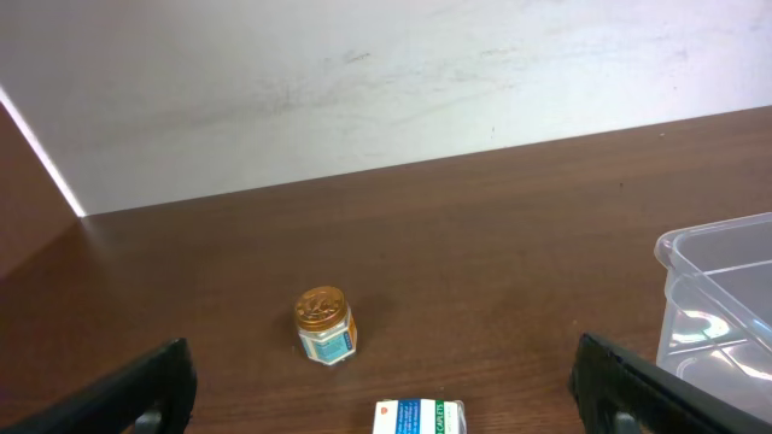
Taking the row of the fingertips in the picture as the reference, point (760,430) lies below it.
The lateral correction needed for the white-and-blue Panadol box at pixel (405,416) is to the right.
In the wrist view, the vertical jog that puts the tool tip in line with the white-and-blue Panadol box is 13.3 cm down.
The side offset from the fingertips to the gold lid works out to 4.9 cm left.
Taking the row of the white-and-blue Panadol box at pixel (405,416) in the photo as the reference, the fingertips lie above it.
